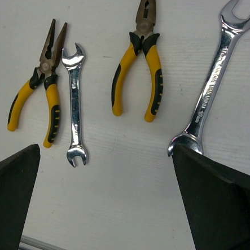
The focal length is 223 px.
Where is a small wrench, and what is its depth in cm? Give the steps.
Pixel: (74, 112)
Edge pixels: (73, 54), (76, 156)
Apparent size = sqrt((76 - 73)**2 + (156 - 54)**2) = 102 px
Physical size ~ 13.0 cm
Depth = focal length * physical size / apparent size = 223 * 13.0 / 102 = 28.4 cm
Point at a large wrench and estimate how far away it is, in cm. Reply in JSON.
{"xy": [215, 75], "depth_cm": 23.2}
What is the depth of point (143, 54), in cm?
25.4
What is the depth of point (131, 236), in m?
0.281
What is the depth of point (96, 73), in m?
0.274
